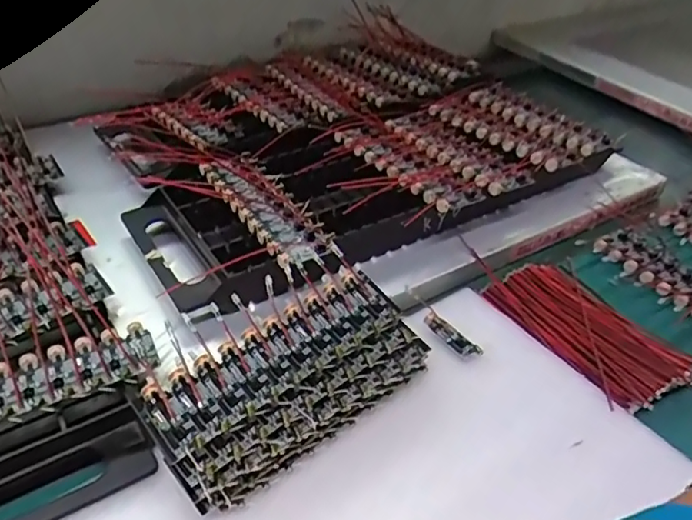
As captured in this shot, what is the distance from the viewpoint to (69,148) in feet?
1.891

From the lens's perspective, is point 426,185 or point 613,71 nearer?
point 426,185

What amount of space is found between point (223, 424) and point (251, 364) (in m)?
0.039

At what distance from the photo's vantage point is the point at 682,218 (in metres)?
0.554

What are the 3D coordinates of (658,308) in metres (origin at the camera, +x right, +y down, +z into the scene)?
(0.242, 0.037, 0.458)

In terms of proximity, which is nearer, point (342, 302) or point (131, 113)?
point (342, 302)

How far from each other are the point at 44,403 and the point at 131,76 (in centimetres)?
46.8

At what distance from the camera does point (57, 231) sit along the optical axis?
0.468 m

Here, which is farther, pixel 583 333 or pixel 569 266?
pixel 569 266

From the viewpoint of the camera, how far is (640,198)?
1.870ft

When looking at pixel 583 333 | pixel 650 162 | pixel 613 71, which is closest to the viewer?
pixel 583 333

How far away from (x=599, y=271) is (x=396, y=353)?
223mm

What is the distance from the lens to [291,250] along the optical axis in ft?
1.372

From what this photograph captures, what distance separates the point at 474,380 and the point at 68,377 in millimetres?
250

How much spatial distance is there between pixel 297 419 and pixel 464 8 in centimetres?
82.5

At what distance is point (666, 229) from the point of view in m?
0.559

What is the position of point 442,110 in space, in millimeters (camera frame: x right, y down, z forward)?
(99, -154, 608)

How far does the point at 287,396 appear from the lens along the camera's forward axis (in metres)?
0.333

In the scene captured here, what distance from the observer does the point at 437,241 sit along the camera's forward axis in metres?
0.509

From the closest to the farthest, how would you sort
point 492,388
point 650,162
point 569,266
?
point 492,388 → point 569,266 → point 650,162

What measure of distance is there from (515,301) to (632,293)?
0.339 feet

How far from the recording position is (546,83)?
0.924 meters

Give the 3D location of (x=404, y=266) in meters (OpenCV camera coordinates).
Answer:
(0.047, 0.005, 0.477)
